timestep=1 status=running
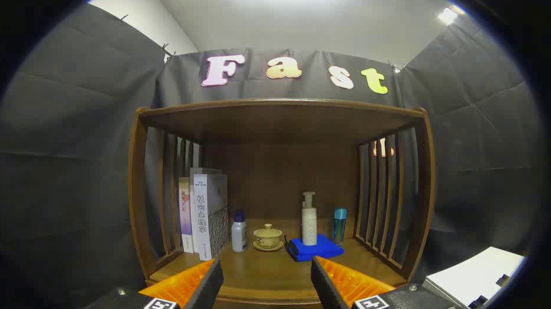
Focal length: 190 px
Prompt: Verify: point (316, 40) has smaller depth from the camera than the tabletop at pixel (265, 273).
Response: no

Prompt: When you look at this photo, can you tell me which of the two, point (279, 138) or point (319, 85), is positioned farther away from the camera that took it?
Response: point (319, 85)

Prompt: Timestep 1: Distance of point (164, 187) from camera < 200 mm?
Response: no

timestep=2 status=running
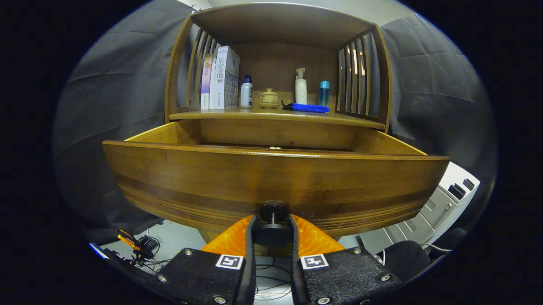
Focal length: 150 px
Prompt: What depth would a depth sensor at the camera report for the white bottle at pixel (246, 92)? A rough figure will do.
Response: 478 mm

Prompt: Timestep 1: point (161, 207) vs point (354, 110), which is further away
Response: point (161, 207)

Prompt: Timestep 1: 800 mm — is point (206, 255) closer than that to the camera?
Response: yes

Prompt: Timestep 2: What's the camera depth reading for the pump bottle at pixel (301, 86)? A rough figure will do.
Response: 516 mm

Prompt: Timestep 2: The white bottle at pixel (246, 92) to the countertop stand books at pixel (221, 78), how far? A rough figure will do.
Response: 111 mm

